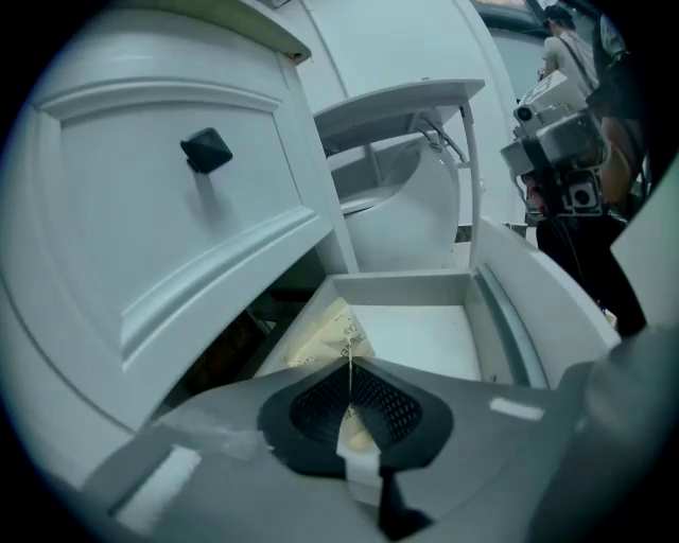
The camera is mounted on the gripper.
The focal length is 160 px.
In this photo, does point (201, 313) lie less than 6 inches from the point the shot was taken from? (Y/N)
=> Y.
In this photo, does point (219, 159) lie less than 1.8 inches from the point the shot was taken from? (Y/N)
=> N.
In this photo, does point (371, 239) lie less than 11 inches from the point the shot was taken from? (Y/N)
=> N.
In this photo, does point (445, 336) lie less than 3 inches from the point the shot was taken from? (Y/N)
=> N.
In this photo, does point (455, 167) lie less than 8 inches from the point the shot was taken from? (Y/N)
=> N.
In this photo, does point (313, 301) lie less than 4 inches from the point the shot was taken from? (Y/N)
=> N.
